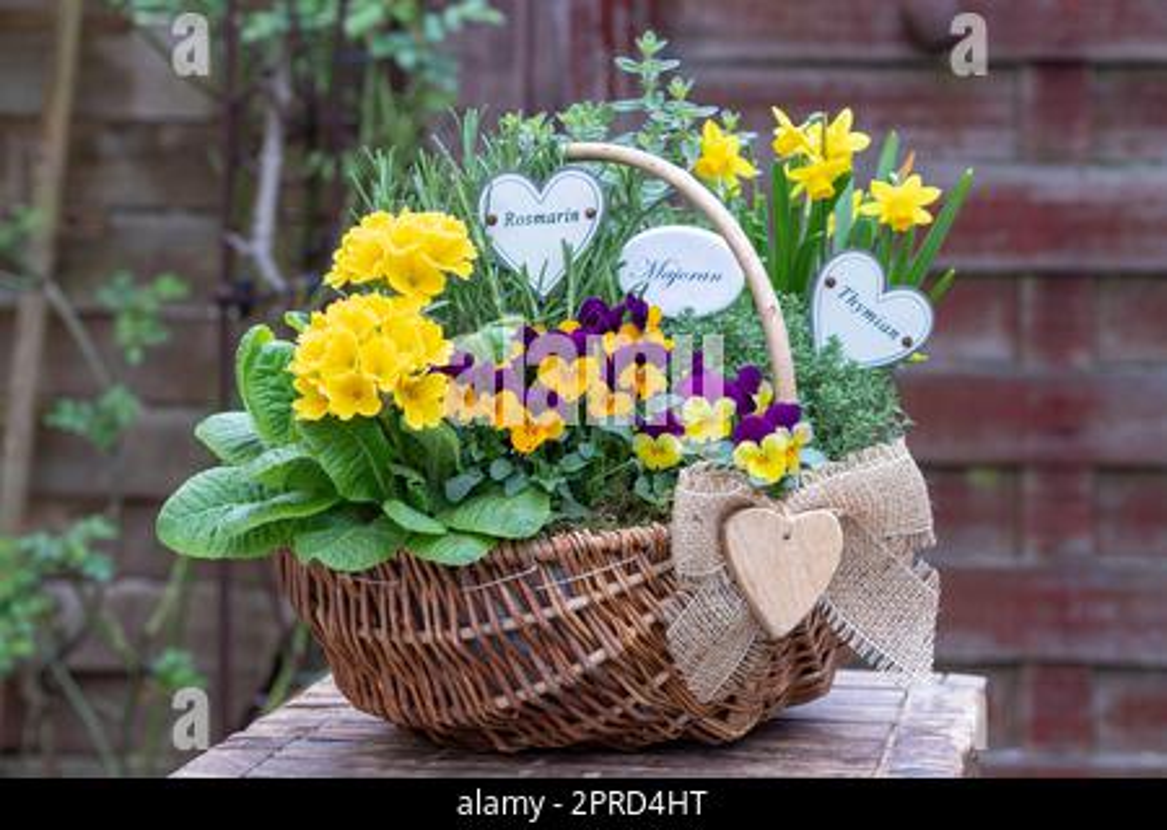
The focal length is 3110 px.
Going straight from the basket handle located at (732,239) to the burlap ribbon bow located at (851,597) covers 0.2 meters.
By my estimate, the basket handle is 1.9 meters from the camera.
The distance from the camera to the burlap ribbon bow is 1.9 meters.
The wooden heart ornament located at (781,564) lies at roughly 1.9 meters from the camera.
